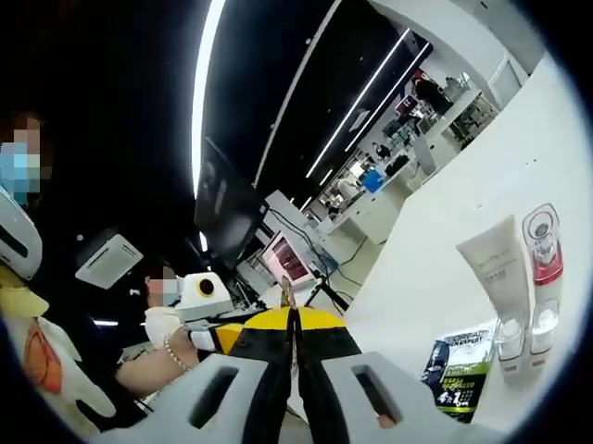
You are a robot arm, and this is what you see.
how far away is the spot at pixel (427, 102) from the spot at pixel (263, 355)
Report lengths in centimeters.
447.7 centimeters.
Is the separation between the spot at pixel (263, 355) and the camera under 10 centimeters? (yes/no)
Yes.
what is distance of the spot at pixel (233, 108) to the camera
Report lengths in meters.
2.176 meters.
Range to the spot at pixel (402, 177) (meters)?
2.587 meters.
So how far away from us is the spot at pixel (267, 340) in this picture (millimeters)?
72 millimeters.
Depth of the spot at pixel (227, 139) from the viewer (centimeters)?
259.2 centimeters.
